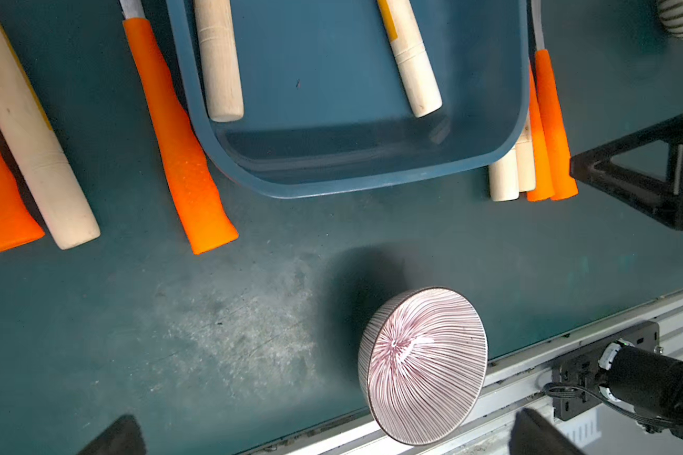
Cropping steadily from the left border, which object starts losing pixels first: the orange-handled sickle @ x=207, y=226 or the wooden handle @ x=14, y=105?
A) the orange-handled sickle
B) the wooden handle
B) the wooden handle
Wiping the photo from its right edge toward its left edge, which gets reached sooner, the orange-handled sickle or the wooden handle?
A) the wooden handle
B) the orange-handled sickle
B) the orange-handled sickle
